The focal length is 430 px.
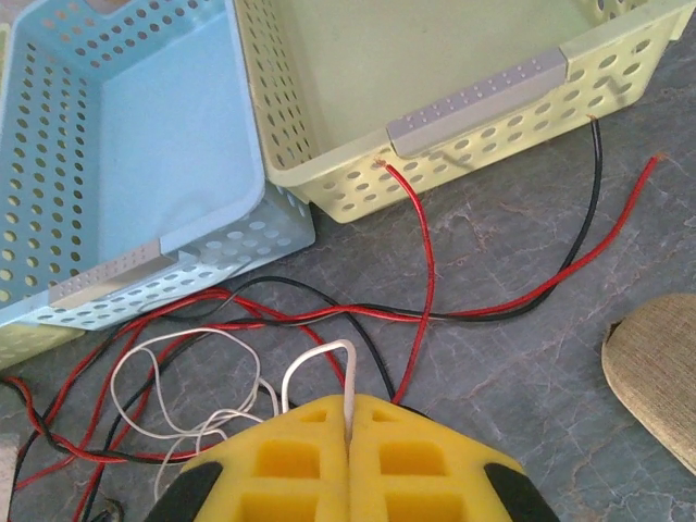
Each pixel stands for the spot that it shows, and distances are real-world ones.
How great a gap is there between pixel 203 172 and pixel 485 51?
227 mm

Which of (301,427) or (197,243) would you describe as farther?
(197,243)

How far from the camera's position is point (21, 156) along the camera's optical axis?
32.6 cm

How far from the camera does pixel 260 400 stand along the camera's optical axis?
266mm

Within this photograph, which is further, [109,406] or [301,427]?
[109,406]

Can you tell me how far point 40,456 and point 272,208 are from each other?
0.898 feet

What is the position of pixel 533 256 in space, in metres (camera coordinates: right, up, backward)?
(0.101, 0.001, -0.236)

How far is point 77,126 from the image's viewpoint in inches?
15.23

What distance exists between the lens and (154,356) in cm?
30.5

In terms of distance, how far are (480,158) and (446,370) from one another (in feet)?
0.40

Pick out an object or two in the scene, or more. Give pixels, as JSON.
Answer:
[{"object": "white cable", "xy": [348, 375]}]

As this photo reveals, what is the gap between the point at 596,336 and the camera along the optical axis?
21.3 centimetres

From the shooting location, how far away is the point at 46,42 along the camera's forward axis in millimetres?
381

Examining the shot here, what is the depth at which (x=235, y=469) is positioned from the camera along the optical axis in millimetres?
63

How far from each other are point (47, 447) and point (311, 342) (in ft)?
0.74

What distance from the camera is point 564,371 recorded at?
0.21 meters

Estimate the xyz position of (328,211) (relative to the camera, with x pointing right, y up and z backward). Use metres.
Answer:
(-0.014, 0.028, -0.257)

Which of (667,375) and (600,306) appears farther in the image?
(600,306)
